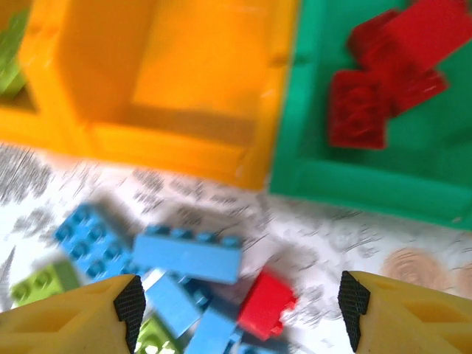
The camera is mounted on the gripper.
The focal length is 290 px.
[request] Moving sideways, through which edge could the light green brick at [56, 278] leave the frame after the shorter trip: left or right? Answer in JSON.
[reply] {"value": "left"}
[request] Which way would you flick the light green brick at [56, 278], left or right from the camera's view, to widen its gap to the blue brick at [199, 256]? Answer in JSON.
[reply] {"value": "left"}
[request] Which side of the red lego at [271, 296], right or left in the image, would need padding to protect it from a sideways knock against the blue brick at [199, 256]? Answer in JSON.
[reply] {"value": "left"}
